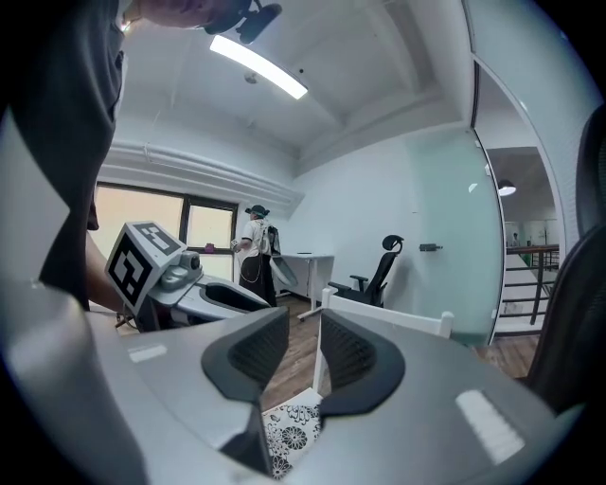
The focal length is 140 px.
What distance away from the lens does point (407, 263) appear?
141.0 centimetres

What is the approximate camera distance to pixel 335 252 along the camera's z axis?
6.992ft

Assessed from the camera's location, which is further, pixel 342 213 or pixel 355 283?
pixel 342 213

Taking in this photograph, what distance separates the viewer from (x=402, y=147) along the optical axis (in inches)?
57.23

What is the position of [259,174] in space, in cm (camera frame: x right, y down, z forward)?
(-91.5, -119.8, 246.2)

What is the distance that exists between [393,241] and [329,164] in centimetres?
178.5

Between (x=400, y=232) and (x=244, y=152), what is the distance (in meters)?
2.798

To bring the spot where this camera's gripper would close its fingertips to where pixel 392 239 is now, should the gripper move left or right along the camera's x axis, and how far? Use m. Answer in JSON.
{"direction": "right", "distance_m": 0.788}

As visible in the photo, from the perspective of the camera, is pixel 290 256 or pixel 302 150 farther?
pixel 302 150

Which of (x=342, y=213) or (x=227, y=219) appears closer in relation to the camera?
(x=342, y=213)

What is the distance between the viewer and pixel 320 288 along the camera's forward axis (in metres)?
2.265

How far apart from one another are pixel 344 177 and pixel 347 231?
0.864m

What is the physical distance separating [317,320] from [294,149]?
3431mm

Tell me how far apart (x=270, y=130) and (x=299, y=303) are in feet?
11.247

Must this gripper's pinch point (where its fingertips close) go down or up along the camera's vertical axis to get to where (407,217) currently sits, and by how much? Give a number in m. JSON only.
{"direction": "up", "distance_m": 0.296}

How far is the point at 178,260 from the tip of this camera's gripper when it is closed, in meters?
0.150

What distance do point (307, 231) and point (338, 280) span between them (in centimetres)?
104.9

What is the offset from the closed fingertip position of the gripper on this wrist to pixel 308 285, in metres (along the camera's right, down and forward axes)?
(0.000, 0.793, 2.363)

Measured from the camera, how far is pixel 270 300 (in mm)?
1638

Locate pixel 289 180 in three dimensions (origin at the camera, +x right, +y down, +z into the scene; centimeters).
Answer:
(-42.0, -126.0, 293.9)

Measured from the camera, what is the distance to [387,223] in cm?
161.0

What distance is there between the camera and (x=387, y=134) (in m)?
1.601

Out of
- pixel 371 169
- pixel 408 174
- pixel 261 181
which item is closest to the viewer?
pixel 408 174

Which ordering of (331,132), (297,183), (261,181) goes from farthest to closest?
(297,183)
(331,132)
(261,181)

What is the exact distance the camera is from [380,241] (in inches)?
65.75

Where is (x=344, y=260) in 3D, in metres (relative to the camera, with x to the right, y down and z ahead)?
(0.517, 0.328, 2.015)

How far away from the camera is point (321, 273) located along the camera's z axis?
2289 mm
